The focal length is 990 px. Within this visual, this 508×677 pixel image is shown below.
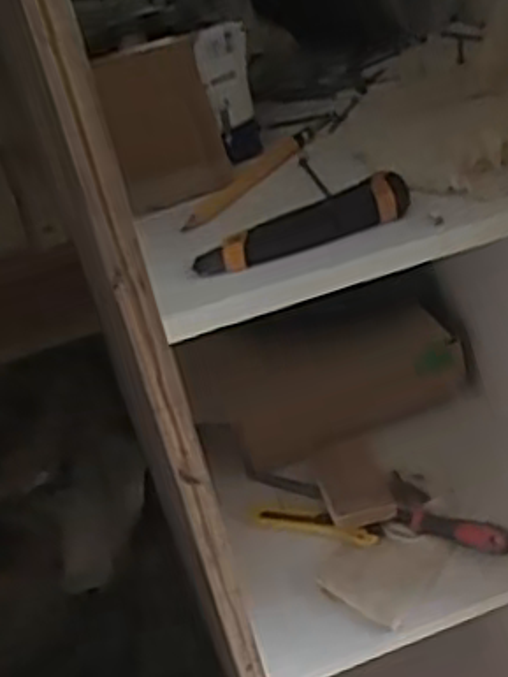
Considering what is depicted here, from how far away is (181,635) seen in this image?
1475 mm

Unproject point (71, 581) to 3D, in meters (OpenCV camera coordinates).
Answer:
(-0.252, 0.338, 1.384)

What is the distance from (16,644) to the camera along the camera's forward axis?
4.553ft

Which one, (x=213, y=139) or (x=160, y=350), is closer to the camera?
(x=160, y=350)

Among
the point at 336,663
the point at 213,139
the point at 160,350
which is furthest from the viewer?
the point at 336,663

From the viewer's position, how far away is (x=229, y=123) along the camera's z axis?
0.730 m

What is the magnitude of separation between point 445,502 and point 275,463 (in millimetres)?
211

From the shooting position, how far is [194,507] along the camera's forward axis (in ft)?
1.992

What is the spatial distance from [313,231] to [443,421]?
523 mm

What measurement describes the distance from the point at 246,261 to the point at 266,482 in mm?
497

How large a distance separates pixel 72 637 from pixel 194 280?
0.932m

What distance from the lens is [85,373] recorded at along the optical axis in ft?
4.238

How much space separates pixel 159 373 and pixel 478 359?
62.5cm

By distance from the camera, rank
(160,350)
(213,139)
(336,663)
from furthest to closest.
(336,663)
(213,139)
(160,350)

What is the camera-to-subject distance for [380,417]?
1.099 m

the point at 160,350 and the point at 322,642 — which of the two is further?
the point at 322,642

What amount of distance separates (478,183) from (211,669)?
40.50 inches

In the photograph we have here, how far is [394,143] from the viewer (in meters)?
0.724

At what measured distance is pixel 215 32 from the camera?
69.1cm

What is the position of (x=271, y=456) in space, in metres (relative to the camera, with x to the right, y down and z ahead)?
(0.020, 0.130, 1.092)

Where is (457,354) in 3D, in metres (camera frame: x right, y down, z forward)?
(0.221, 0.017, 1.069)

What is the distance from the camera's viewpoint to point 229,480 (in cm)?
109.7
